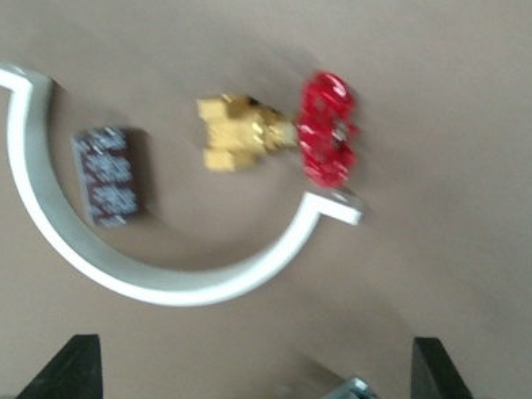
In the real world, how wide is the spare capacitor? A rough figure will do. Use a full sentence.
Side to side, the width of the spare capacitor is about 1 inch.

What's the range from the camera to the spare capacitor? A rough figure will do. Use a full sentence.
The image puts the spare capacitor at a depth of 10 inches.

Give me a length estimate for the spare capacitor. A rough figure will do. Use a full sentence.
The longest visible dimension of the spare capacitor is 2 inches.

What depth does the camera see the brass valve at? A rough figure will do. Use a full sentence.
The distance from the camera to the brass valve is 10 inches.

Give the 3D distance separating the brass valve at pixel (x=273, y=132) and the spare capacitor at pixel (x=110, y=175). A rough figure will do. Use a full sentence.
The straight-line distance between the brass valve and the spare capacitor is 3 inches.

